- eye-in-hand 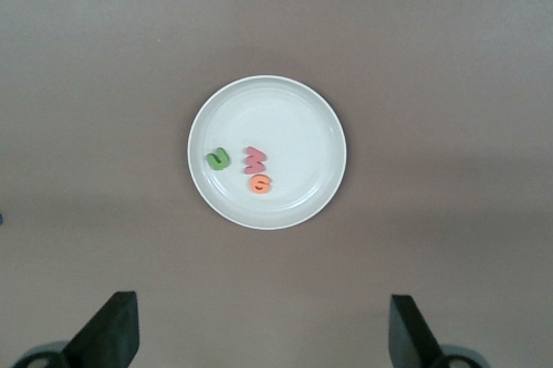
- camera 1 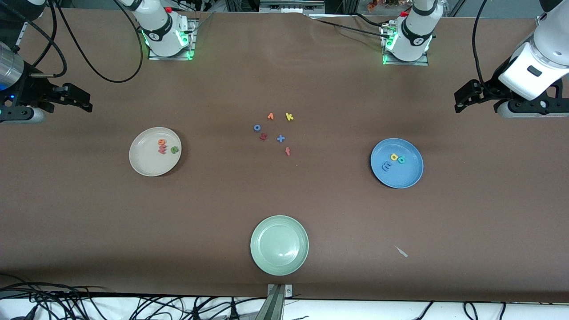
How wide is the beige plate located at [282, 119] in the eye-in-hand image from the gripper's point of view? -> 201 mm
